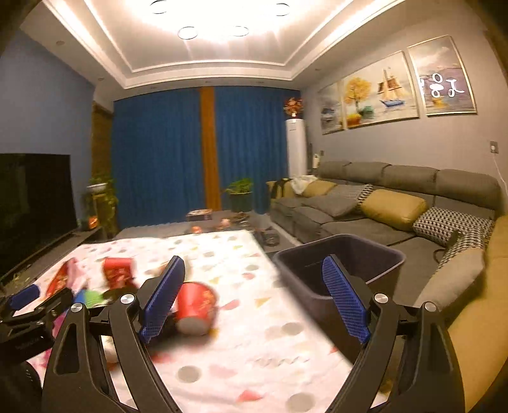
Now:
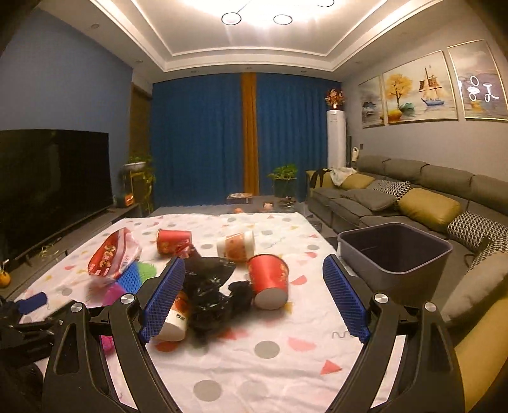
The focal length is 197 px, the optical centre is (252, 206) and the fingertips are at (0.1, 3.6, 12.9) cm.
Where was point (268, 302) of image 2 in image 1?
[191, 329]
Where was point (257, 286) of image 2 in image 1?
[179, 314]
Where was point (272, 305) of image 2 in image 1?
[196, 332]
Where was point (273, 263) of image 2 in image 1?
[196, 291]
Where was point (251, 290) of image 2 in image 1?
[173, 318]
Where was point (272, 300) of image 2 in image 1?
[194, 327]
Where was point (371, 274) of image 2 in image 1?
[304, 297]
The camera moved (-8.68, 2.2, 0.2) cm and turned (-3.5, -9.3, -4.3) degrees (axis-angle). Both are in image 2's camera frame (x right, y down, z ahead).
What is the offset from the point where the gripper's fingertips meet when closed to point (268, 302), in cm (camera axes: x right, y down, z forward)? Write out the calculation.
Same point in image 1: (191, 329)
Lens distortion: too large to triangulate
Depth by eye ≈ 26.9 cm
Right of the camera ≈ 2.3 cm
Down from the camera ≈ 14.4 cm
Offset = (right, down, depth) − fingertips = (2.3, 14.4, 26.9) − (0.1, 3.6, 12.9) = (2.2, 10.8, 14.0) cm
Between the fingers? no
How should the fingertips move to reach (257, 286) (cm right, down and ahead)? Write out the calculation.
Same point in image 1: (179, 314)
Lens distortion: too large to triangulate
Depth by eye ≈ 27.2 cm
Right of the camera ≈ 0.7 cm
Down from the camera ≈ 11.7 cm
Offset = (right, down, depth) − fingertips = (0.7, 11.7, 27.2) − (0.1, 3.6, 12.9) = (0.6, 8.1, 14.3) cm
Between the fingers? no
